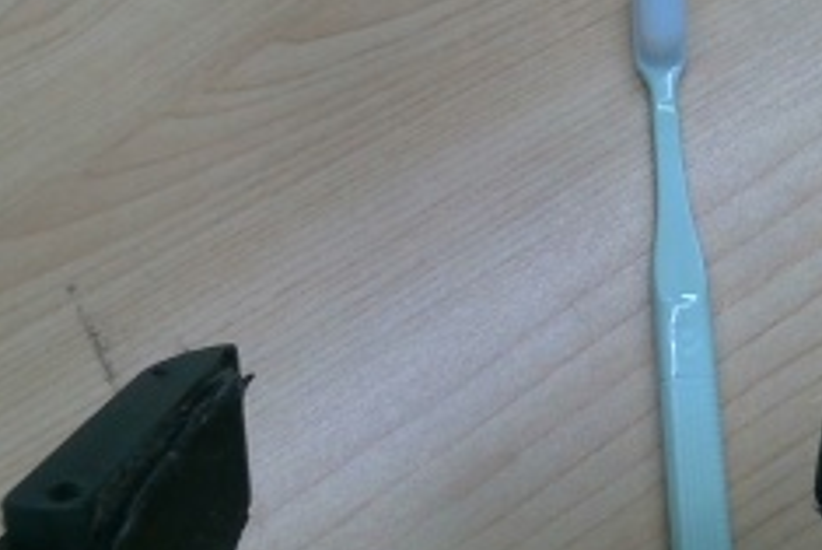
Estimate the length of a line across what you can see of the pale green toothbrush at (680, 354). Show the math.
Actual size ≈ 1.3 cm
Edge pixels: (657, 357), (716, 352)
Size in pixels = √((716 - 657)² + (357 - 352)²) = 59 px
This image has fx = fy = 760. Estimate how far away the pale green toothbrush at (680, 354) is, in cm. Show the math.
Distance from the camera = focal length · actual size / size in pixels = 760 · 1.3 / 59 = 16.7 cm
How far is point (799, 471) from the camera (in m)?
0.164
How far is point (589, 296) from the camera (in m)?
0.178
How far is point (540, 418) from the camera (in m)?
0.174
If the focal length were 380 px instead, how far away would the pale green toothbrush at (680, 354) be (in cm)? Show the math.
Distance from the camera = focal length · actual size / size in pixels = 380 · 1.3 / 59 = 8.4 cm
